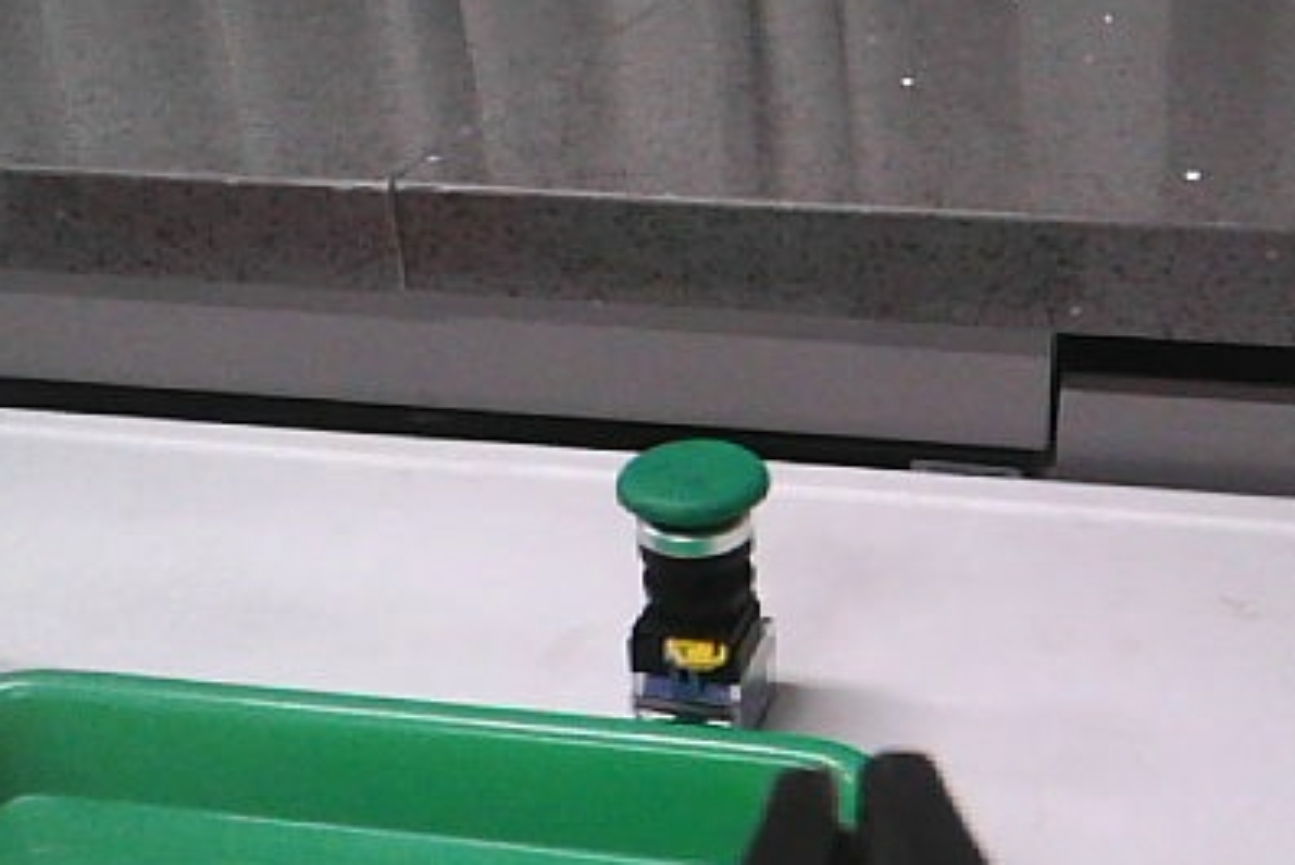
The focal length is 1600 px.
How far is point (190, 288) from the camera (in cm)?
58.0
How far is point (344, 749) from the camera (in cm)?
39.4
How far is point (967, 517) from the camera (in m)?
0.533
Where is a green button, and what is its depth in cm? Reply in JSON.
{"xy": [693, 484], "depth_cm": 39.5}
